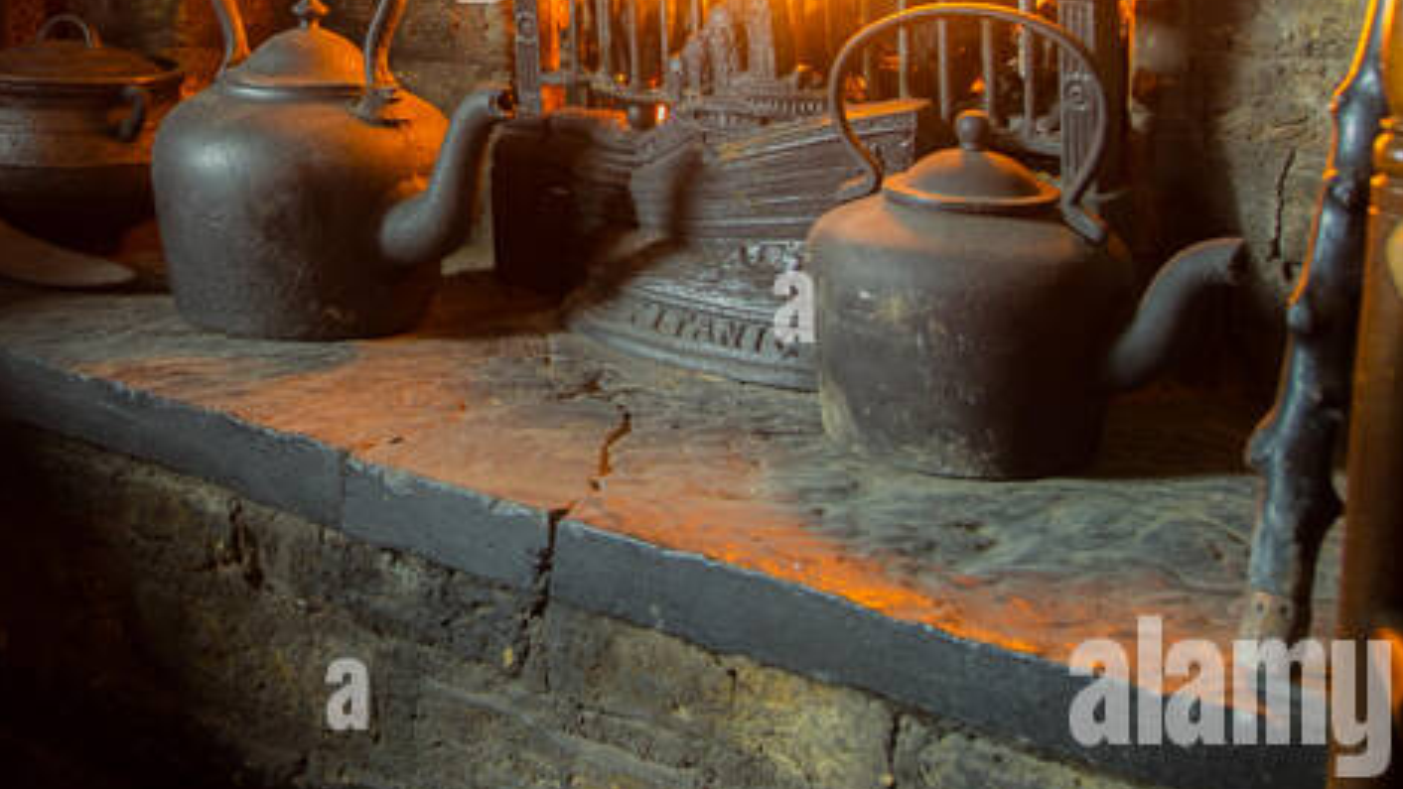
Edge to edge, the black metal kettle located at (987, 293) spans 0.27 m.
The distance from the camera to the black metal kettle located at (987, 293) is 1.52 m.
